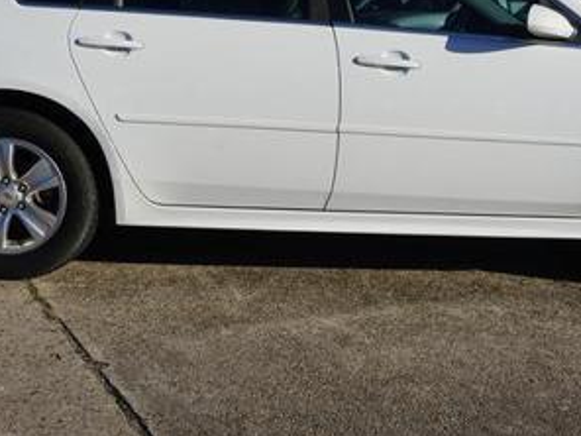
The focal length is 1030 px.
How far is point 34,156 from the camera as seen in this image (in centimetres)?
418

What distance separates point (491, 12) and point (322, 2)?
2.28ft

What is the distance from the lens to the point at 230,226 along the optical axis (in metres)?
4.25

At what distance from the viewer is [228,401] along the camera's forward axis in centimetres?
315

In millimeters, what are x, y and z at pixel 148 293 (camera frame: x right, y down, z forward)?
(-571, 301, 4200)

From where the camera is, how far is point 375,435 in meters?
2.95

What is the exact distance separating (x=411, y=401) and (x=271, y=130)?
135 centimetres

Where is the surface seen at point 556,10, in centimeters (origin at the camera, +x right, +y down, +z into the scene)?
(110, -86, 416)

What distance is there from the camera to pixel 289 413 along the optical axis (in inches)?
121

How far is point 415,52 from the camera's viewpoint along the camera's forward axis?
4.06 metres

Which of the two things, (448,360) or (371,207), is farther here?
(371,207)

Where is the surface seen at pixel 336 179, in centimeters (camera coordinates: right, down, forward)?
(19, -16, 414)

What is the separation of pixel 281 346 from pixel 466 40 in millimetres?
1449

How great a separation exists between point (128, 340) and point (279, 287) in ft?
2.82

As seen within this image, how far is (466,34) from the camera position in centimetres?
410

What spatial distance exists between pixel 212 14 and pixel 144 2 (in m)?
0.29

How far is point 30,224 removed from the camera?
13.8ft

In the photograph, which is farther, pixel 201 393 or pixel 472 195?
pixel 472 195

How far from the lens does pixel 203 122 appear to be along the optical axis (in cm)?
407

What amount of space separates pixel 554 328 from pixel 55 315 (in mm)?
1869

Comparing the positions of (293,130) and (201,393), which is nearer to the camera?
(201,393)
